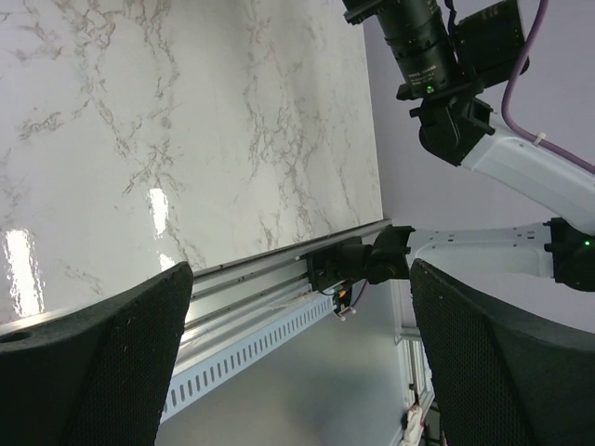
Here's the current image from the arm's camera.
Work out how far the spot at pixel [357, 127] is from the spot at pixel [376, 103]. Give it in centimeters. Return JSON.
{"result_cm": 13.9}
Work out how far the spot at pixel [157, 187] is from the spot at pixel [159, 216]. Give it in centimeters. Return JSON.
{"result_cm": 3.1}
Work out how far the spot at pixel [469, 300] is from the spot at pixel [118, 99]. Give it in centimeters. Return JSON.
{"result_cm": 36.7}
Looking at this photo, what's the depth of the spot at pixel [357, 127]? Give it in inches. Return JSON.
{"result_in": 31.7}
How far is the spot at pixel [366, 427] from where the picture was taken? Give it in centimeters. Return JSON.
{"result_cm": 74.5}
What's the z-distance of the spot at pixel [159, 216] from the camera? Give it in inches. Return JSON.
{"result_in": 15.1}
